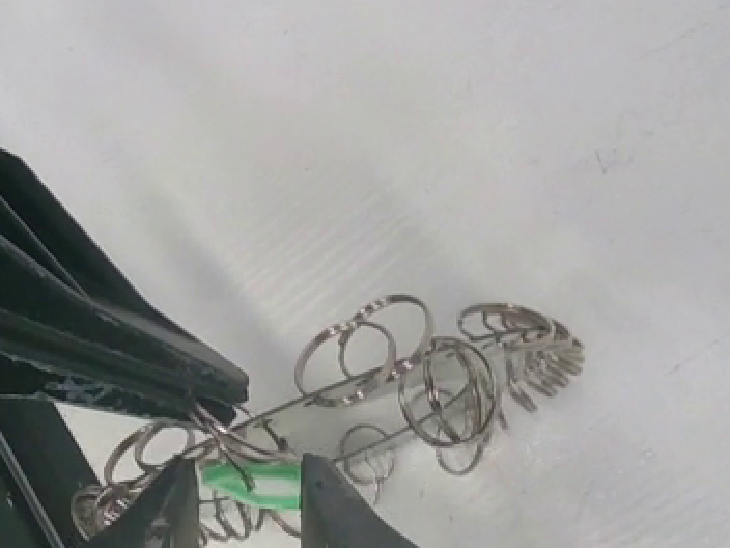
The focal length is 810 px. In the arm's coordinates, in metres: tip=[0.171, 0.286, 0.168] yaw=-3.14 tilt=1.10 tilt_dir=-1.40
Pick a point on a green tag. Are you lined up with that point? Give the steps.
Green tag: at (274, 490)
Going straight down, the gripper lands at: (285, 481)
Gap right in the picture ≈ -0.003 m
Gap up in the picture ≈ -0.001 m
Picture right, in the arm's axes = (cos(yaw), sin(yaw)) = (cos(-3.14), sin(-3.14)) = (-1.000, -0.002)
Picture up, in the arm's axes = (-sin(yaw), cos(yaw)) = (0.002, -1.000)
Move = gap right * picture right + gap up * picture up = -0.003 * (-1.000, -0.002) + (-0.001) * (0.002, -1.000) = (0.003, 0.001) m
New position = tip + move = (0.171, 0.286) + (0.003, 0.001) = (0.174, 0.287) m
Length of the move = sqrt(0.003^2 + 0.001^2) = 0.003 m
Lined up (within 0.02 m)? 0.003 < 0.02, so yes
